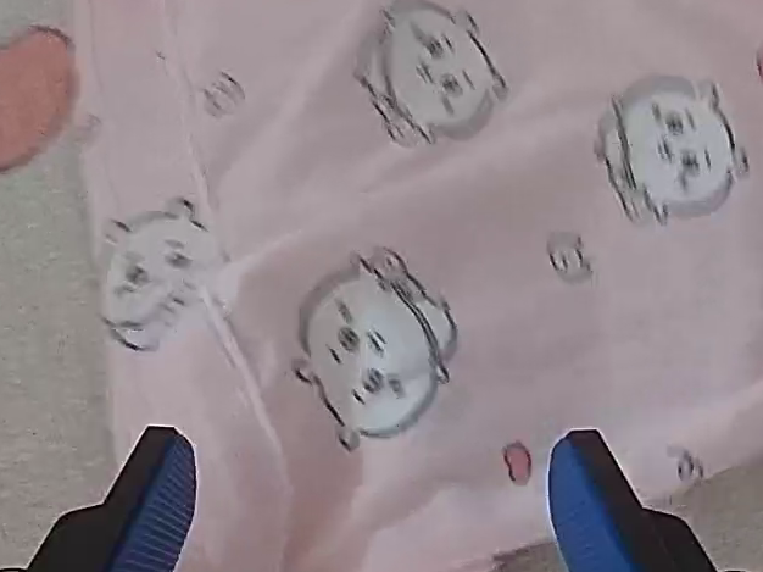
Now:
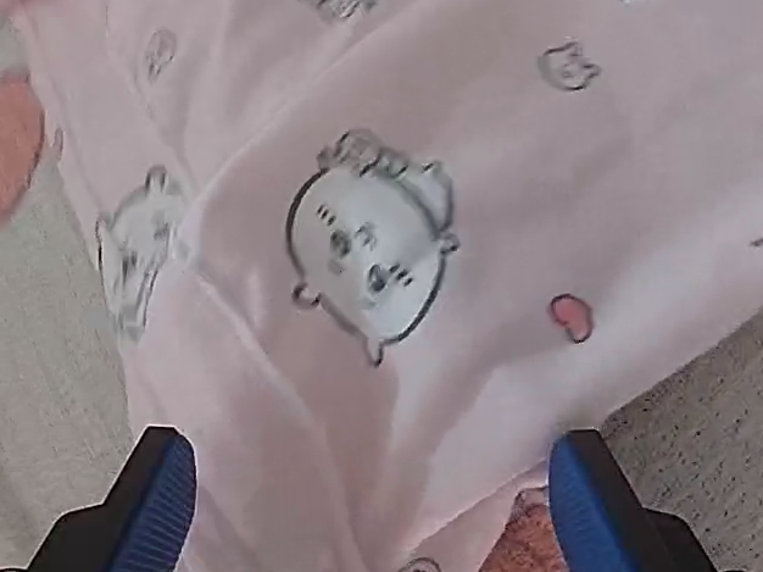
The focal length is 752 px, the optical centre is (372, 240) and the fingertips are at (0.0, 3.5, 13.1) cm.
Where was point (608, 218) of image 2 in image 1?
[565, 394]
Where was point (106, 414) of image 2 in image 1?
[71, 410]
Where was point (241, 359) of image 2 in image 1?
[243, 411]
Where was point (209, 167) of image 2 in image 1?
[249, 229]
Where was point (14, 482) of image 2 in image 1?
out of view
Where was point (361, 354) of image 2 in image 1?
[336, 435]
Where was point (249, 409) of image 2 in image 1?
[239, 454]
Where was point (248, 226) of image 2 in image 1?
[277, 298]
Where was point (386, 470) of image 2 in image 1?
[334, 536]
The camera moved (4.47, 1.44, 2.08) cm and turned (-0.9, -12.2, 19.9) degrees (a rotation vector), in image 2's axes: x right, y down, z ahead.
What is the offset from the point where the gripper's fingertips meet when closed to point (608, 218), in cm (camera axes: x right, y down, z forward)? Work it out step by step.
In image 1: (565, 394)
Lens distortion: small
Corrected for the turn = (565, 394) rotated by (0.9, 12.2, -19.9) degrees = (789, 285)
Disparity in x = 789 − 608 = 181 px
Pixels from centre = 789 − 372 = 417 px
Depth = (focal length × move right − pixels from centre × move ahead) ÷ disparity = (752 × 4.47 − 417 × 2.08) ÷ 181 = (3361.44 − 867.36) ÷ 181 = 2494.08 ÷ 181 = 13.8 cm
Right of the camera ≈ 4.5 cm
Down from the camera ≈ -0.4 cm
Offset = (right, down, depth) − fingertips = (4.5, -0.4, 13.8) − (0.0, 3.5, 13.1) = (4.5, -3.9, 0.7) cm
Between the fingers? no
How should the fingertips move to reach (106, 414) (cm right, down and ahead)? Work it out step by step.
In image 1: (71, 410)
Lens distortion: noticeable, but triangulation still works here
Corrected for the turn = (71, 410) rotated by (0.9, 12.2, -19.9) degrees = (311, 450)
Disparity in x = 311 − 106 = 205 px
Pixels from centre = 311 − 372 = -61 px
Depth = (focal length × move right − pixels from centre × move ahead) ÷ disparity = (752 × 4.47 − (-61) × 2.08) ÷ 205 = (3361.44 − (-126.88)) ÷ 205 = 3488.32 ÷ 205 = 17.0 cm
Right of the camera ≈ -6.4 cm
Down from the camera ≈ 4.2 cm
Offset = (right, down, depth) − fingertips = (-6.4, 4.2, 17.0) − (0.0, 3.5, 13.1) = (-6.4, 0.7, 3.9) cm
Between the fingers? no
